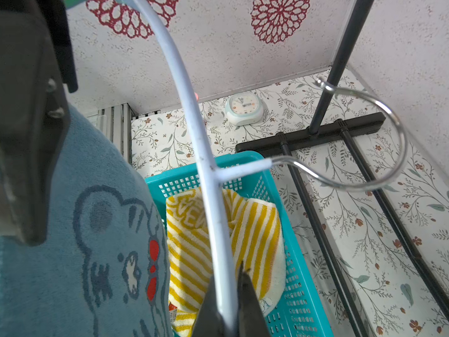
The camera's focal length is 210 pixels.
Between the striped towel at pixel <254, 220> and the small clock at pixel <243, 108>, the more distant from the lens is the small clock.
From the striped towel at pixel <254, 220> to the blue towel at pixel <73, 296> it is 10.7 in.
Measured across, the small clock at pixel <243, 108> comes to 4.1 in.
